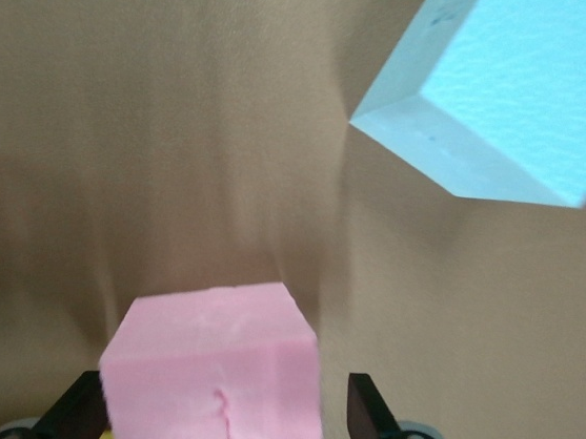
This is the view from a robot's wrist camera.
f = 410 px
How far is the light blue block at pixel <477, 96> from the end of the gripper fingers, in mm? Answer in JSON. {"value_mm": 136}
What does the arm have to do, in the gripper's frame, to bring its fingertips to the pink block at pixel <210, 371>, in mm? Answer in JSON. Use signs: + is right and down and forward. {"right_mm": -1, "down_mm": -30, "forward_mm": -46}
